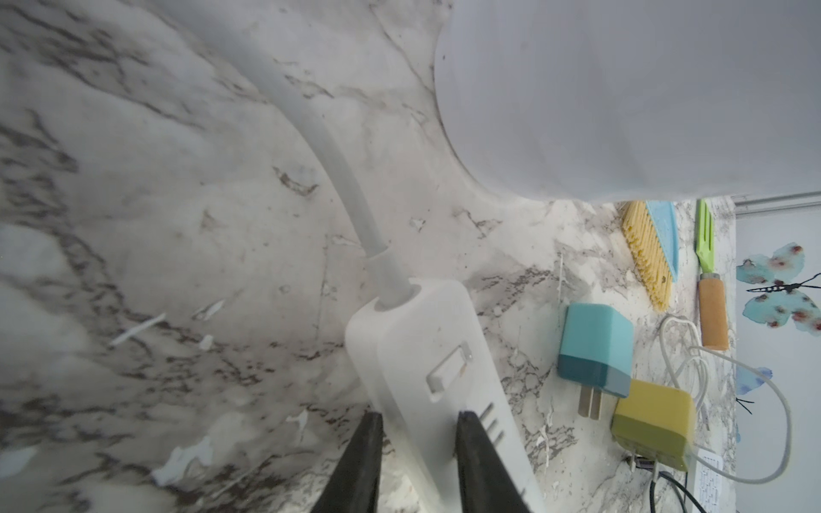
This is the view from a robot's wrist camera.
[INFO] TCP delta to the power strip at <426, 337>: right 0.1 inches, then up 1.2 inches, then forward 0.1 inches
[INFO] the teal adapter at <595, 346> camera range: 6.4 inches
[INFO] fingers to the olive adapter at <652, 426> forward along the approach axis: 2.7 inches
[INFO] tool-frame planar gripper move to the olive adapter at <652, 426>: right 6.6 inches, then down 3.9 inches
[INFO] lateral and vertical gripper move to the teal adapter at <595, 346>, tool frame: right 4.0 inches, then down 1.0 inches
